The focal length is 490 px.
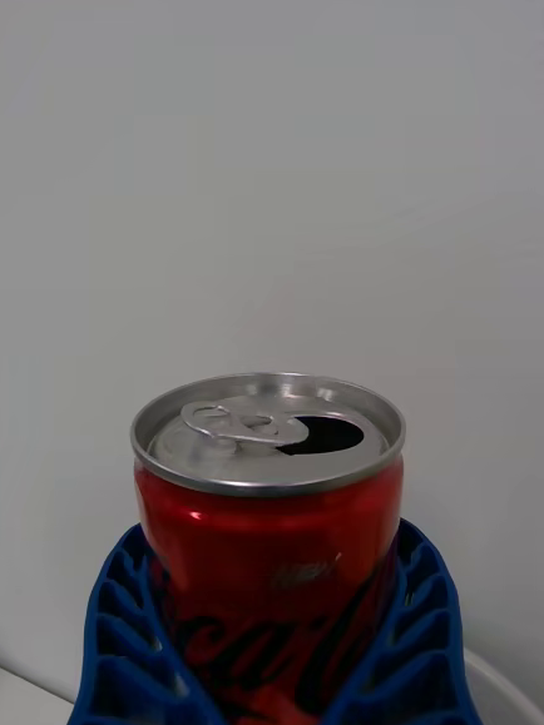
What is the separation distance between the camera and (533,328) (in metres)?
0.183

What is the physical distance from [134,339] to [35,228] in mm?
86

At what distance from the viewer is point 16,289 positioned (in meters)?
0.298

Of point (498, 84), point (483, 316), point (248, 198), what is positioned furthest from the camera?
point (248, 198)

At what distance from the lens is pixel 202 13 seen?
200 mm

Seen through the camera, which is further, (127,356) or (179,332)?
(127,356)

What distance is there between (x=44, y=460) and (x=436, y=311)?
0.910 feet

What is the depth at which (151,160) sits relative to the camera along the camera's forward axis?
229 millimetres

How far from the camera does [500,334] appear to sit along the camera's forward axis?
0.615 feet

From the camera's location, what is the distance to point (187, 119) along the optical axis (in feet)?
0.706

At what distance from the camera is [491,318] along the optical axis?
187 mm

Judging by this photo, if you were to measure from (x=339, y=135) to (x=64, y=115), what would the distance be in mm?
145

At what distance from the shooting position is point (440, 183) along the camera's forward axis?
18.0 cm

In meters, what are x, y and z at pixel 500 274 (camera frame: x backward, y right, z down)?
(-0.181, 0.085, -0.033)

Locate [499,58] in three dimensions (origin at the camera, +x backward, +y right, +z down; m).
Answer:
(-0.160, 0.076, -0.101)

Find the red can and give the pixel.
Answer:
(268, 545)

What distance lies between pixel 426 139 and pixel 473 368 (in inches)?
3.51

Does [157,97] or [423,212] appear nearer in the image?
[423,212]
